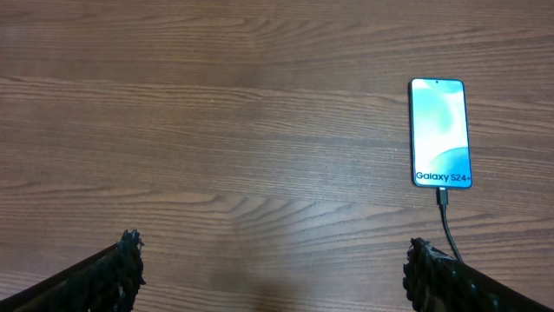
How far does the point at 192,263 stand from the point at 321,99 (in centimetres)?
28.8

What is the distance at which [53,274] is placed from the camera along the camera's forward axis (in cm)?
37.1

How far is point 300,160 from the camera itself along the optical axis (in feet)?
1.289

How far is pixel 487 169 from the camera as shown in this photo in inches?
14.91

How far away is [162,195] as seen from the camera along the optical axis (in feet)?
1.279

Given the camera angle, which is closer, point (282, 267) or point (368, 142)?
point (282, 267)

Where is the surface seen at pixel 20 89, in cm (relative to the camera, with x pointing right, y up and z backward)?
(-40.4, 10.5, -44.1)

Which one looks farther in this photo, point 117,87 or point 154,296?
point 117,87

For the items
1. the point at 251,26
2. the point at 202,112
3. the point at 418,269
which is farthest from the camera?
the point at 251,26

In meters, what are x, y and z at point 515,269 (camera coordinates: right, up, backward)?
(0.298, -0.142, -0.348)

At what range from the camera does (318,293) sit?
35.2 cm

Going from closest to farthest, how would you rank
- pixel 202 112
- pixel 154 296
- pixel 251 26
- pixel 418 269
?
pixel 418 269, pixel 154 296, pixel 202 112, pixel 251 26

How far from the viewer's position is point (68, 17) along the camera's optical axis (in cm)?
46.9

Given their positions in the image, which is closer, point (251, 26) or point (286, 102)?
point (286, 102)

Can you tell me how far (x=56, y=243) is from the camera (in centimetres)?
38.0

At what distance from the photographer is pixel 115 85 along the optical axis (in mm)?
435

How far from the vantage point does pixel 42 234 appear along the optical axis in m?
0.384

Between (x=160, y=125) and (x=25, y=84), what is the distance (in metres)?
0.237

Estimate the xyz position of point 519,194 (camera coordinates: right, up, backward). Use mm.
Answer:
(322, -51, -370)

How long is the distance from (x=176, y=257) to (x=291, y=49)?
1.123 ft

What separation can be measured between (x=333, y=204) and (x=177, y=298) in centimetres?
23.5

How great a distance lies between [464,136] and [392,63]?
0.146 m

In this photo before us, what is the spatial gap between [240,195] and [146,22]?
1.075 feet
